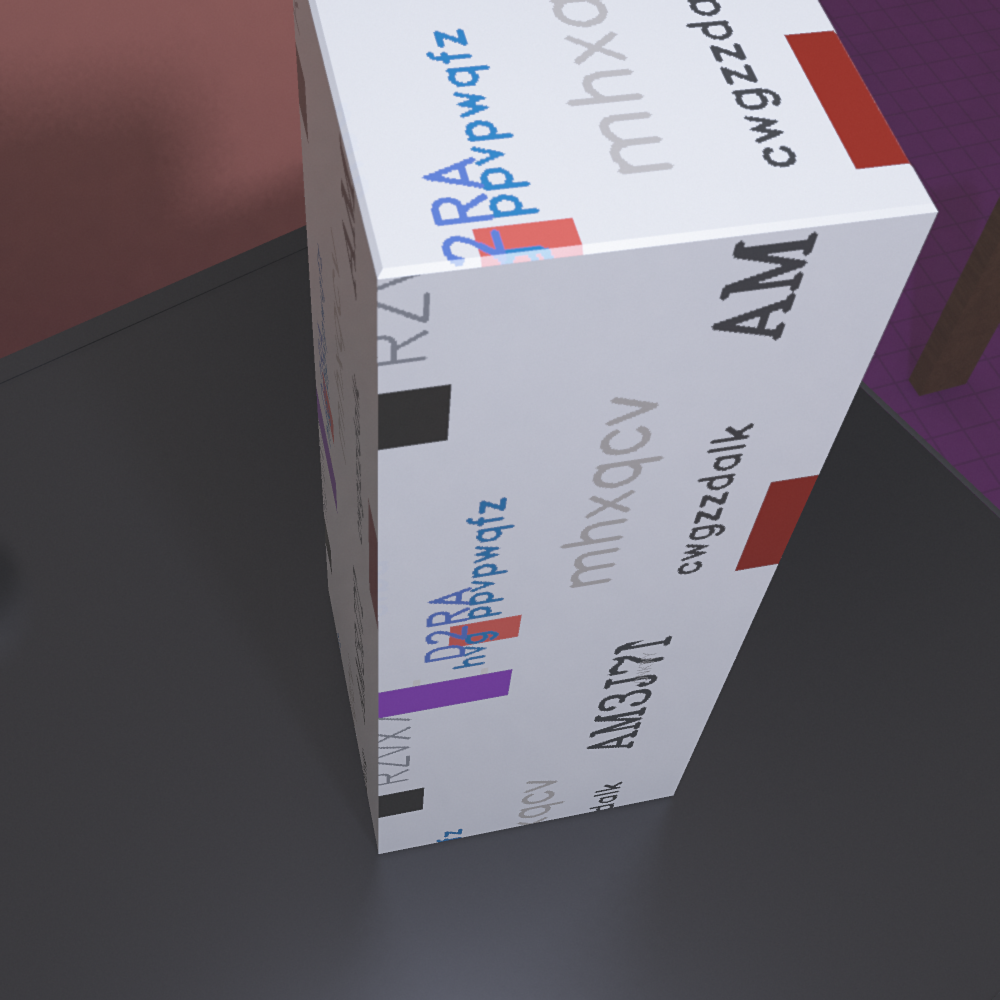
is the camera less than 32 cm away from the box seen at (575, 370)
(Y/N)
Y
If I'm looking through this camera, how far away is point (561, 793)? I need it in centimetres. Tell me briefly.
The camera is separated from point (561, 793) by 31.0 cm.
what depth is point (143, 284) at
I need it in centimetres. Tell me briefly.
Measured from the camera, point (143, 284) is 78.0 cm away.
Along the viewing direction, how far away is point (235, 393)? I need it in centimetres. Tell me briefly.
Relative to the camera, point (235, 393) sits at a depth of 38.8 cm.
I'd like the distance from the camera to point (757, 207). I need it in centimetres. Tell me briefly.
Measured from the camera, point (757, 207) is 17.0 cm away.
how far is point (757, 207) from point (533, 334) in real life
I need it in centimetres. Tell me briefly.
Point (533, 334) and point (757, 207) are 3.2 cm apart.
